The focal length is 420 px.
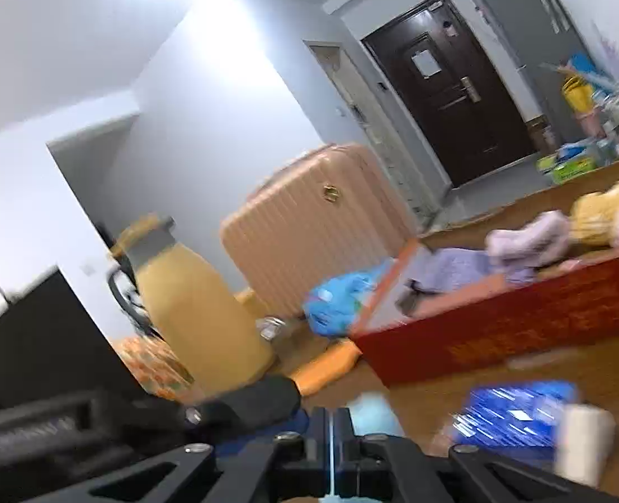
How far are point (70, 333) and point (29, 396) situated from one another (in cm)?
10.6

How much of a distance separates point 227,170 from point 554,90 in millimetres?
2542

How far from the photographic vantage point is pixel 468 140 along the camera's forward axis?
4.361 m

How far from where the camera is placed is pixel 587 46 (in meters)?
2.046

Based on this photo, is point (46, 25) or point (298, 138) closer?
point (46, 25)

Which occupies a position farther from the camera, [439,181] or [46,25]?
[439,181]

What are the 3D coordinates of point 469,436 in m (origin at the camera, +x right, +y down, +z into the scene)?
(0.101, 0.114, 0.229)

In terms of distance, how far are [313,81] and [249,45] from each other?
64.2 cm

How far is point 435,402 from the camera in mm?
321

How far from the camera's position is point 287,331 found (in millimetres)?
767

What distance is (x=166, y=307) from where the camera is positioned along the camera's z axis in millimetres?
608

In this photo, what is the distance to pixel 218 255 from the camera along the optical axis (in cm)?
368.3

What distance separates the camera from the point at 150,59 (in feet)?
10.436

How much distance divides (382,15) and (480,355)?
15.849 feet

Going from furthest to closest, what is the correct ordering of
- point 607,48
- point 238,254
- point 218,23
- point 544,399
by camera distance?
point 218,23 → point 607,48 → point 238,254 → point 544,399

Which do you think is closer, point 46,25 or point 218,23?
point 46,25

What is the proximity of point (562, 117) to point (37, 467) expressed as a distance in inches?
125.00

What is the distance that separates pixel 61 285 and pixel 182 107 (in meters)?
3.081

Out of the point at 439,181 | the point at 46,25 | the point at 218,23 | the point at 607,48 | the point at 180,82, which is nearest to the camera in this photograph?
the point at 607,48

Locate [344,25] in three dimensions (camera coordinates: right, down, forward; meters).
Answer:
(0.377, -2.718, 4.417)

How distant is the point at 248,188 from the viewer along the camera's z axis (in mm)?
3252

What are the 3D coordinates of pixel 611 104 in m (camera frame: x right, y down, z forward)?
(1.385, -0.767, 1.491)

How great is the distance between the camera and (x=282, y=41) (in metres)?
3.071
